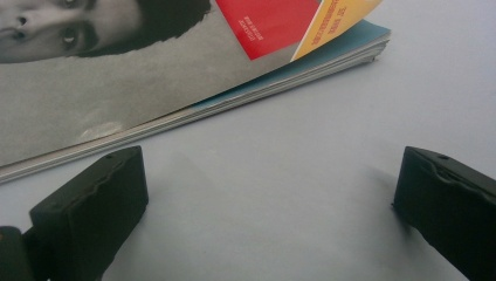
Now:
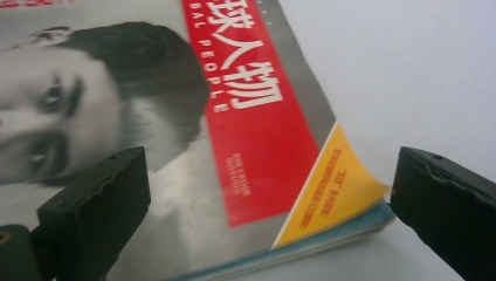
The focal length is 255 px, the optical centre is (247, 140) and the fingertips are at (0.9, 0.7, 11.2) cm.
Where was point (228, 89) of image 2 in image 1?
out of view
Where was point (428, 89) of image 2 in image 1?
out of view
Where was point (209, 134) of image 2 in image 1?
[219, 7]
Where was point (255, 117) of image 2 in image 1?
out of view
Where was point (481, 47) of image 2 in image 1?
out of view
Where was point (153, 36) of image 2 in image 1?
out of view
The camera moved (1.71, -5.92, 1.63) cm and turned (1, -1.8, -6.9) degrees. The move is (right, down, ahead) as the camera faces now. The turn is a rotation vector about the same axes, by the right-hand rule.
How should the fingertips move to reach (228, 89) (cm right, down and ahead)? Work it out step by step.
In image 1: out of view, so can't triangulate
Estimated depth: about 12.6 cm
Right of the camera = (x - centre x) * depth / focal length = (228 - 247) * 12.6 / 255 = -0.9 cm
Down from the camera = (y - centre y) * depth / focal length = (89 - 140) * 12.6 / 255 = -2.5 cm
From the fingertips = (right, down, depth) - fingertips = (-0.9, -2.5, 12.6) - (0.9, 0.7, 11.2) = (-1.8, -3.2, 1.4) cm
Between the fingers? no
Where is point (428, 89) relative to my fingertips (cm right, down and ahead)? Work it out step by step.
In image 1: out of view, so can't triangulate
Estimated depth: about 14.6 cm
Right of the camera = (x - centre x) * depth / focal length = (428 - 247) * 14.6 / 255 = 10.4 cm
Down from the camera = (y - centre y) * depth / focal length = (89 - 140) * 14.6 / 255 = -2.9 cm
From the fingertips = (right, down, depth) - fingertips = (10.4, -2.9, 14.6) - (0.9, 0.7, 11.2) = (9.5, -3.6, 3.4) cm
Between the fingers? no
